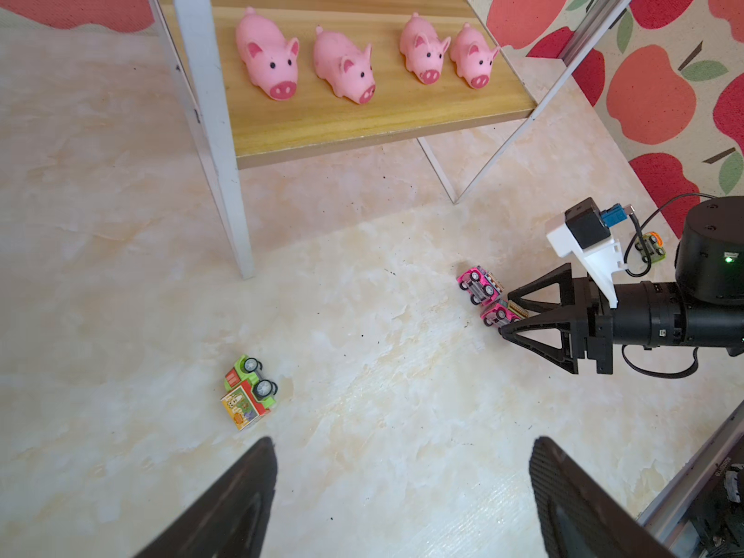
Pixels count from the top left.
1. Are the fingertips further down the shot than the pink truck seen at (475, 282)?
Yes.
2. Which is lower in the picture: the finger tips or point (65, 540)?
Point (65, 540) is lower in the picture.
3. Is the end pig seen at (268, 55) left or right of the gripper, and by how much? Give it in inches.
3.3 in to the left.
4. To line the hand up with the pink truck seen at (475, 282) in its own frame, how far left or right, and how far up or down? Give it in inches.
It's 3.3 in to the right and 3.6 in down in the gripper's frame.
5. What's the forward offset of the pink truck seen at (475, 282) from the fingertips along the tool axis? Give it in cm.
About 27.1 cm along the axis.
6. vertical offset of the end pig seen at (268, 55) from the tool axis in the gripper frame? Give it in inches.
The gripper's vertical error to the end pig seen at (268, 55), expressed in its own frame, is 4.4 in up.
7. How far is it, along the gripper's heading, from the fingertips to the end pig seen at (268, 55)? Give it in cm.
About 16.2 cm along the axis.
